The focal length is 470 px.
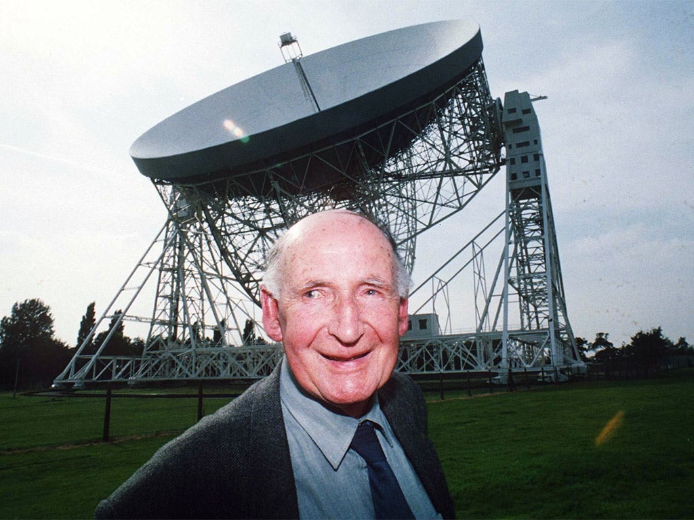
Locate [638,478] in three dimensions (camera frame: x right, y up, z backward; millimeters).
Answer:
(2845, -2136, -4598)

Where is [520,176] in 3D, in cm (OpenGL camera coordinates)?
(805, 389, -2188)

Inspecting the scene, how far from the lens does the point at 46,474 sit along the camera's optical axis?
227 inches

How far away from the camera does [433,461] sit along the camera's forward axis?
7.33 ft

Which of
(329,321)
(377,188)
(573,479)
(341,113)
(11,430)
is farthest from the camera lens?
(377,188)

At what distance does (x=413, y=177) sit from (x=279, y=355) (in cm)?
1278

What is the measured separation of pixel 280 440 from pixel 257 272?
18891 millimetres

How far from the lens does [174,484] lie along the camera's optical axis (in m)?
1.58

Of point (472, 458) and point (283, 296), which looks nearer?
point (283, 296)

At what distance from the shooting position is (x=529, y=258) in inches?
882

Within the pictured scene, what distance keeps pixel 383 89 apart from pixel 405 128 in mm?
3277

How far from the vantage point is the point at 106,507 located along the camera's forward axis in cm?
150

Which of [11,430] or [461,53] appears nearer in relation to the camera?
[11,430]

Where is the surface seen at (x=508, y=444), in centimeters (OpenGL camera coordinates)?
(224, -256, -653)

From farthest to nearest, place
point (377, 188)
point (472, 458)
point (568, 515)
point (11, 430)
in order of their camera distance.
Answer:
point (377, 188) > point (11, 430) > point (472, 458) > point (568, 515)

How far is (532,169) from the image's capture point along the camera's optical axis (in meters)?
21.8

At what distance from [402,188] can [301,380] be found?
17690mm

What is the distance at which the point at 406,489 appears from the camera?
6.68ft

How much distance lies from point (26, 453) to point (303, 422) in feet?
24.7

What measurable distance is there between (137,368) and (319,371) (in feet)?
153

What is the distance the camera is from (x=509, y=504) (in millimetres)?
4047

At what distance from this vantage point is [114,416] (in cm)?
1282

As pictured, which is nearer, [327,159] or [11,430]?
[11,430]
